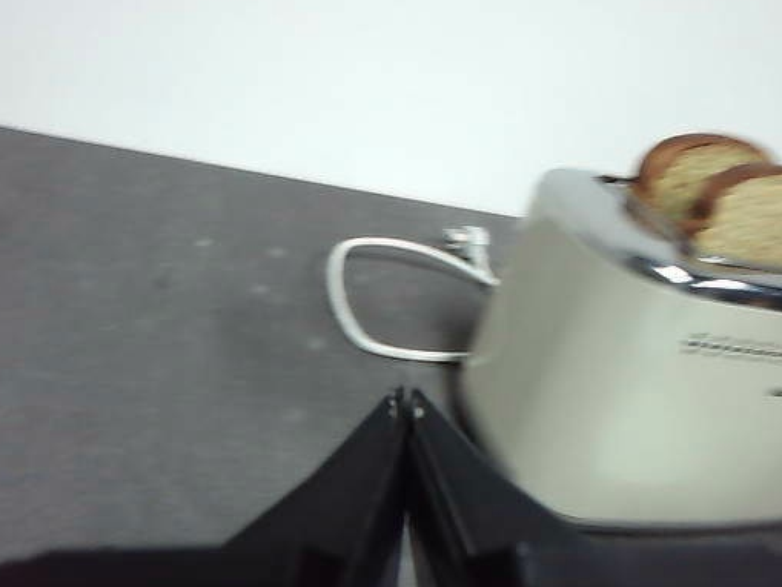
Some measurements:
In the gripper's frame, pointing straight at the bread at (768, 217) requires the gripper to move down.
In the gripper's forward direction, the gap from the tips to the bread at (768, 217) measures 25.3 centimeters.
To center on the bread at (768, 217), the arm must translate right.
